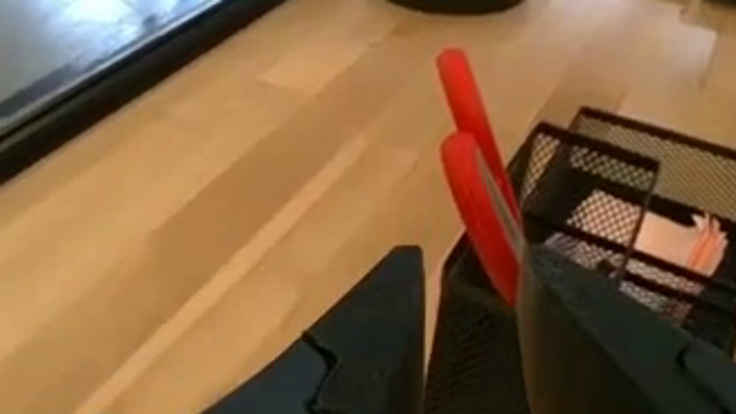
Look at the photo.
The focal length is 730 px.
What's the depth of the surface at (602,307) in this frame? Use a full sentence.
In camera coordinates, the surface at (602,307) has a depth of 8.4 cm.
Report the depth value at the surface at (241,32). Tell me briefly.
The scene depth at the surface at (241,32) is 56.4 cm.
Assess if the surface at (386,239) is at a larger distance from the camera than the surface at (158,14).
No.
